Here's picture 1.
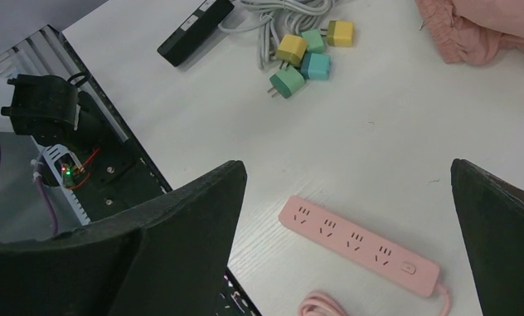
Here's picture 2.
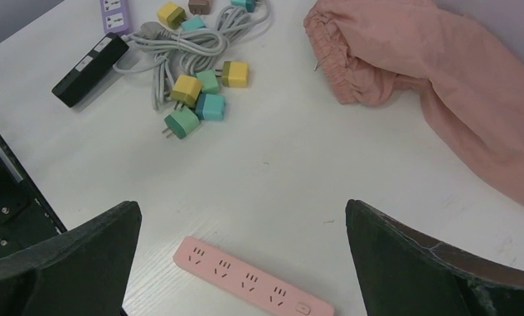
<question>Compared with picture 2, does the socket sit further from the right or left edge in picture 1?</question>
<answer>left</answer>
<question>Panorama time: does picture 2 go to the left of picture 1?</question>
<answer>no</answer>
